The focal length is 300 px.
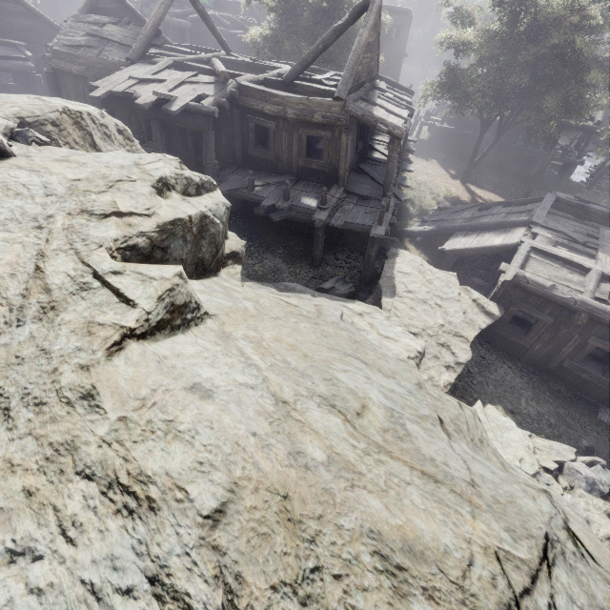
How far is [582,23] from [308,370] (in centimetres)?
2448

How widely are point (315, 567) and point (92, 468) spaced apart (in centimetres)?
123

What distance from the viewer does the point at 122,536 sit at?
141 centimetres

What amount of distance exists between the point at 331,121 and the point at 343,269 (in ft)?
19.0

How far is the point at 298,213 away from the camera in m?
12.0

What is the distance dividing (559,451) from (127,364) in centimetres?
1091

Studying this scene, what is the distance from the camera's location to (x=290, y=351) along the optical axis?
297cm

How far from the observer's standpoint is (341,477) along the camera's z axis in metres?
1.73

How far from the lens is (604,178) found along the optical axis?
31.9 m

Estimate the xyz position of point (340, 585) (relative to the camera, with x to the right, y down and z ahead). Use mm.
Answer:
(160, 1253, 1361)

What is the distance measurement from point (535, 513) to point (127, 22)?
69.3 feet

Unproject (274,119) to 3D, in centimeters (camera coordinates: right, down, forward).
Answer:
(-127, -759, 1248)

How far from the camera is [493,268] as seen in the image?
15641 mm

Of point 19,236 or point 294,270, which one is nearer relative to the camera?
point 19,236

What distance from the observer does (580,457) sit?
27.7 ft

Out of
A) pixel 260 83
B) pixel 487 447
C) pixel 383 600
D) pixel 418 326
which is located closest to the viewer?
pixel 383 600

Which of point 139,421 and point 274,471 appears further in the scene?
point 139,421

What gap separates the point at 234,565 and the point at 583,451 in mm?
11859

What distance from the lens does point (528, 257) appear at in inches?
438

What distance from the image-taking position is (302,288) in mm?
10305

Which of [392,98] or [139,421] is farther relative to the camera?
[392,98]

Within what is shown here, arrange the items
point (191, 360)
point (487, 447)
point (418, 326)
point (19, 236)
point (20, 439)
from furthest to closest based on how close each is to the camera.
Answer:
1. point (418, 326)
2. point (487, 447)
3. point (19, 236)
4. point (191, 360)
5. point (20, 439)

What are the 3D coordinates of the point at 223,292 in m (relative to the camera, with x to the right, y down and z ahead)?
(-1.10, -0.17, 4.12)
